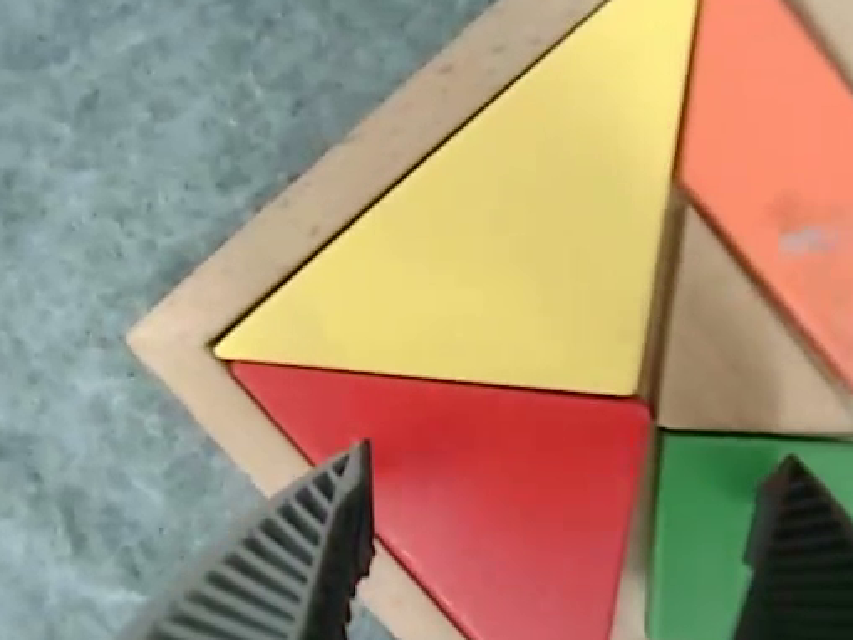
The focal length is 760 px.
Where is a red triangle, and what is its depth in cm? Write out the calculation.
Location: (490, 523)
Opposite edges: (404, 565), (591, 397)
Size in the image = sqrt((591 - 404)**2 + (565 - 397)**2) = 251 px
Physical size ~ 4.1 cm
Depth = focal length * physical size / size in the image = 760 * 4.1 / 251 = 12.4 cm
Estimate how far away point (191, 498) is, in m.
0.127
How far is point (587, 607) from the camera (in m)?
0.125
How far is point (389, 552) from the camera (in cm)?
12.5
